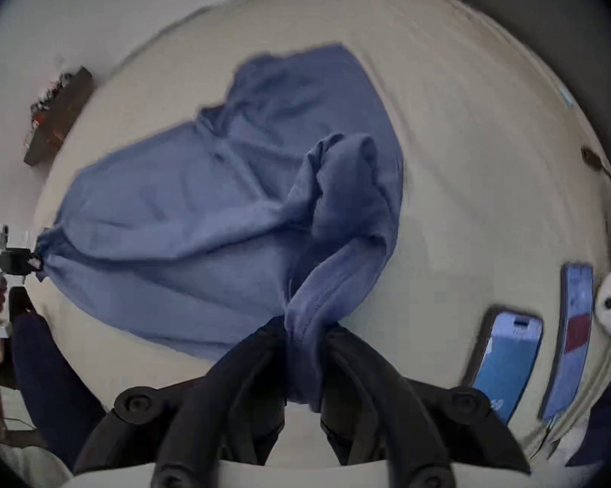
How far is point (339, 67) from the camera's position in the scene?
0.646ft

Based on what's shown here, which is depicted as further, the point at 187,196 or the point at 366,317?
the point at 187,196

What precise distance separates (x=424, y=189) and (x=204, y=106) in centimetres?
29.3

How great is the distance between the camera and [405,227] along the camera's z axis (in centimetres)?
15.2

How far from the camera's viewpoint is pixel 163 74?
334 millimetres

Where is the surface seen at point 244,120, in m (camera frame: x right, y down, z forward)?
(-0.064, -0.129, 0.194)

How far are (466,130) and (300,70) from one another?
0.201m

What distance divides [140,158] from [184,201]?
0.126 metres

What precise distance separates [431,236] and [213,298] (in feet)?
0.576

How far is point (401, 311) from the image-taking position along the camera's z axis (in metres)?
0.141

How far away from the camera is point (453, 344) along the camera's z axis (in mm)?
127

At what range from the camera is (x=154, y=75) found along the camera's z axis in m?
0.354

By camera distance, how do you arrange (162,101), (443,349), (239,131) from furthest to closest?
(162,101)
(239,131)
(443,349)

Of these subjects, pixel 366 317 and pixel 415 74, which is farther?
pixel 415 74

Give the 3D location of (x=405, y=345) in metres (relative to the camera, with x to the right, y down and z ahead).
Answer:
(0.073, 0.075, 0.135)

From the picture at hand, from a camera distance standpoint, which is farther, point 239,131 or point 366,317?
point 239,131

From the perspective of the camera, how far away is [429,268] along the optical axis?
14.3cm

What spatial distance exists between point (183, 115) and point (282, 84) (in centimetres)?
16.2

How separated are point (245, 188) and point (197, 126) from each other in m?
0.128

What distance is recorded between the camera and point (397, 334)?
138 millimetres

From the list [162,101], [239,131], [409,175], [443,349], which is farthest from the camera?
[162,101]

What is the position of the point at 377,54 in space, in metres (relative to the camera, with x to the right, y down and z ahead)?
(0.100, -0.255, 0.202)

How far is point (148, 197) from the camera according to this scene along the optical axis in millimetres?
189
